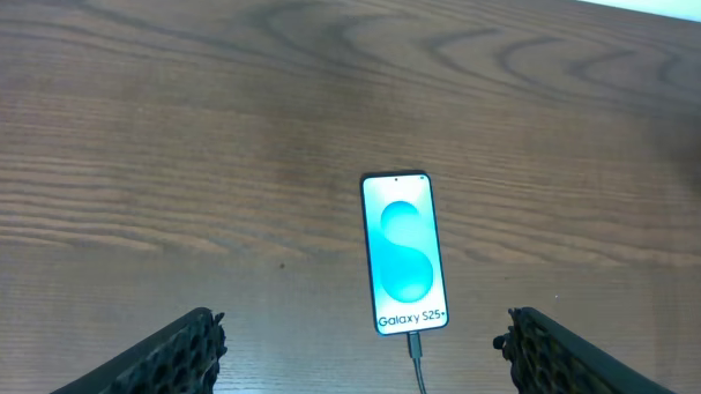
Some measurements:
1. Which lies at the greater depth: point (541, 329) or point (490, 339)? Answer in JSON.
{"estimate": "point (490, 339)"}
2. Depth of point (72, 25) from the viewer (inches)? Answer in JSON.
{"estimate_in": 14.7}
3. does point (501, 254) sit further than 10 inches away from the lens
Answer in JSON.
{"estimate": true}
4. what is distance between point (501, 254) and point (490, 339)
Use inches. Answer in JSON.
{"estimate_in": 3.5}
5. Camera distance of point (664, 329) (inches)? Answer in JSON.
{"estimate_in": 16.4}
